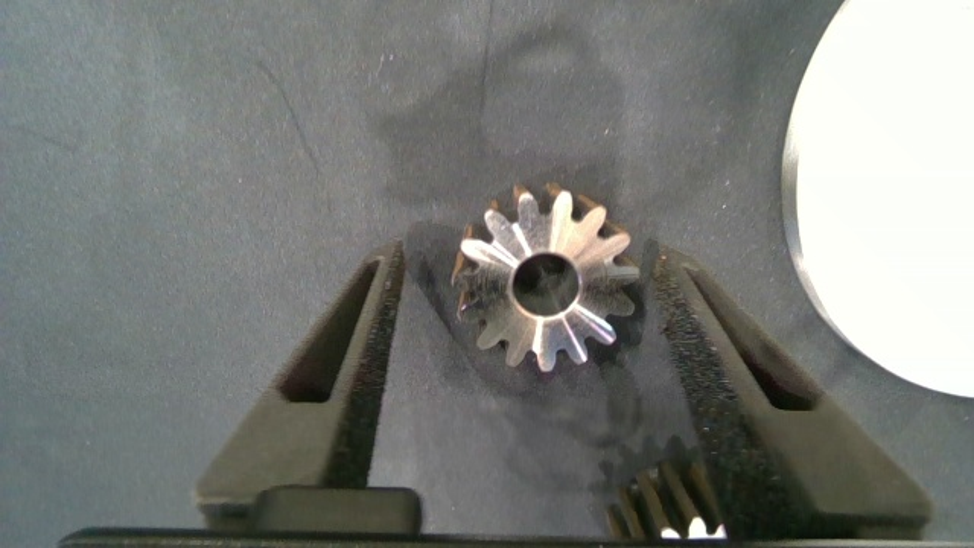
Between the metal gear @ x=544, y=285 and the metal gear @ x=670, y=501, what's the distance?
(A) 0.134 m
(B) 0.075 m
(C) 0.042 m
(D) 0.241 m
B
